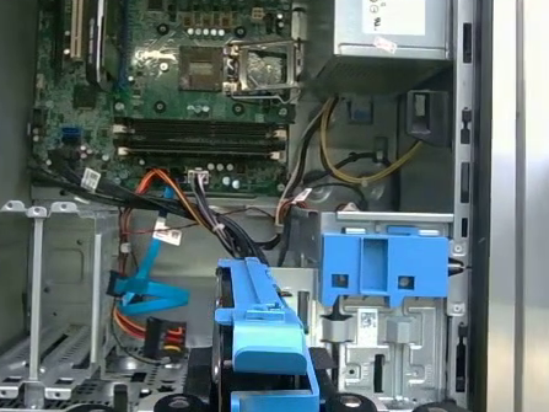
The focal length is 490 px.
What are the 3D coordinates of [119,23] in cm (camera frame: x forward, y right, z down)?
(41.8, -13.8, -16.3)

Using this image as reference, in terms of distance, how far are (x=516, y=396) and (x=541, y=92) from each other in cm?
30.8

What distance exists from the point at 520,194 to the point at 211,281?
0.323 meters

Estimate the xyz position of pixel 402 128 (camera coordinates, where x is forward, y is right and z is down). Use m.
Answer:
(0.479, 0.121, -0.075)

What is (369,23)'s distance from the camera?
0.330m

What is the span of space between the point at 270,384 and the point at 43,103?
40.4 centimetres

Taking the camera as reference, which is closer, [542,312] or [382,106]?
[382,106]

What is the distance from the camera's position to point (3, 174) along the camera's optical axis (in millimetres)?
373

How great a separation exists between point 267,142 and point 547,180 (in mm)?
291

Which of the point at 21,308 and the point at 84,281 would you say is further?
the point at 84,281

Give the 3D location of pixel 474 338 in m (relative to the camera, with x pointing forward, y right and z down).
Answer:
(0.330, 0.128, 0.085)

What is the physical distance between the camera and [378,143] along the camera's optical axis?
0.487 meters

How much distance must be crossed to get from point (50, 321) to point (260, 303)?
37.2 cm

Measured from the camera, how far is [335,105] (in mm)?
480

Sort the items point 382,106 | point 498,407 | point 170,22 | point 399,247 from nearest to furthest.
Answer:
point 399,247
point 170,22
point 382,106
point 498,407

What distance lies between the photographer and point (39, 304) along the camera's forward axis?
0.312 metres

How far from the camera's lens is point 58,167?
38.9 centimetres

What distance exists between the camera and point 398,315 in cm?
33.4

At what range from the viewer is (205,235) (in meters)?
0.474

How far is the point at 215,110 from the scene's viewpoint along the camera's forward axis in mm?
458

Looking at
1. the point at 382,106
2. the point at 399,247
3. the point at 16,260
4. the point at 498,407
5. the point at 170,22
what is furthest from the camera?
the point at 498,407

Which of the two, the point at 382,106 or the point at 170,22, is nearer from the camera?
the point at 170,22

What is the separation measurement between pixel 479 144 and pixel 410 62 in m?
0.072
